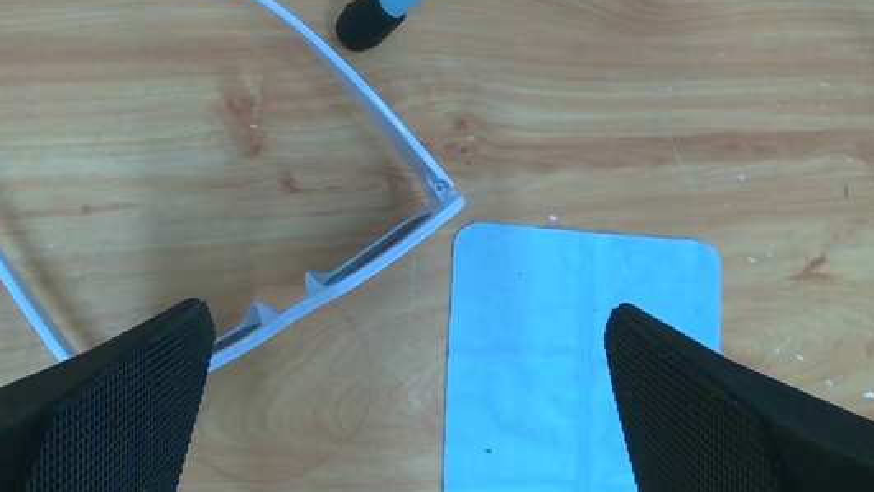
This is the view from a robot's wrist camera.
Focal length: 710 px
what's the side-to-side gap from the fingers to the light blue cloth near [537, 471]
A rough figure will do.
In the left-right direction, the light blue cloth is displaced from the claw by 56mm to the right.
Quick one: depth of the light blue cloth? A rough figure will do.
The z-distance from the camera to the light blue cloth is 304mm.
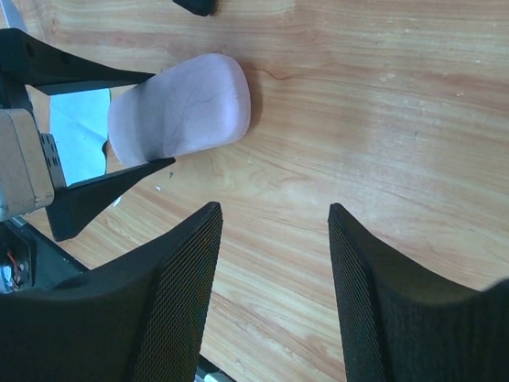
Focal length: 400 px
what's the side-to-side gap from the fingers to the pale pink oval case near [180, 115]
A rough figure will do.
In the left-right direction, the pale pink oval case is displaced from the claw by 68mm to the left.
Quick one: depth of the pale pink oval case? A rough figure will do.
The z-distance from the camera to the pale pink oval case is 267mm.
